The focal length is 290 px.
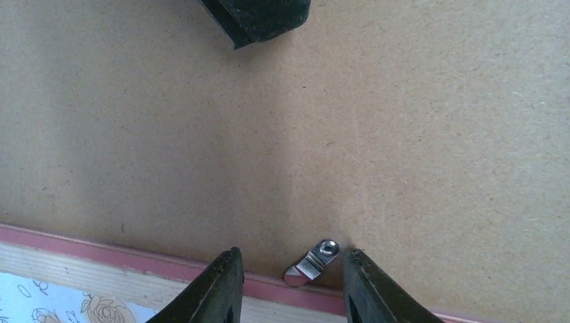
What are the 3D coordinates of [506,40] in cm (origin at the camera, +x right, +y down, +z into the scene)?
(5.4, -3.0, 7.1)

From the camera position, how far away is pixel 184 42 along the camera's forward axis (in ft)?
0.287

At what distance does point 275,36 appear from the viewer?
0.070 m

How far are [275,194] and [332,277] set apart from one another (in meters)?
0.034

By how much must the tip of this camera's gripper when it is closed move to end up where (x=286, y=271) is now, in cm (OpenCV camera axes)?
(-0.2, 0.3, 0.4)

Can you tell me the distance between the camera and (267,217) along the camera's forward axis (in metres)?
0.097

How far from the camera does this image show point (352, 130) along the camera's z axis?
84mm

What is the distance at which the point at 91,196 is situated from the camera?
11.0cm

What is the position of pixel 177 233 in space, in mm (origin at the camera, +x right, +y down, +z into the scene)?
(-40, 27, 106)

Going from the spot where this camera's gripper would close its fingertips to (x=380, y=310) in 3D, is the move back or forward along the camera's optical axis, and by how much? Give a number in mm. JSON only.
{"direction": "back", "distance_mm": 37}

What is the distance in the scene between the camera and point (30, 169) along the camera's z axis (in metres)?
0.114

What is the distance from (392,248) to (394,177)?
0.078 ft

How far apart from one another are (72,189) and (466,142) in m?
0.137

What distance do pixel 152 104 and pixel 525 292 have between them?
12.9 centimetres

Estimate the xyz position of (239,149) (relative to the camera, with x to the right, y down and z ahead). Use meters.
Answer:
(-0.015, -0.004, 0.093)

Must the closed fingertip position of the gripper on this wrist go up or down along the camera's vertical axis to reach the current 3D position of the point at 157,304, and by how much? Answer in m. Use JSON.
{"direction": "down", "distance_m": 0.019}

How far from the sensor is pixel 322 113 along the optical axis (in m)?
0.085

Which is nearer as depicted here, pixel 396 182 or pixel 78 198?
pixel 396 182

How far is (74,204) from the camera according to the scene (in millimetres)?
113

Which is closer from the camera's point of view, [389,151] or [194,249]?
[389,151]

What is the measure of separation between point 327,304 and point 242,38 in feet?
0.277

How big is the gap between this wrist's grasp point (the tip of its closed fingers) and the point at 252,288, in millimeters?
17

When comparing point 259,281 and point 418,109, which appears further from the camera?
point 259,281

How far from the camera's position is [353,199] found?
0.295 feet

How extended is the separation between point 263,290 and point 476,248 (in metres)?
0.068
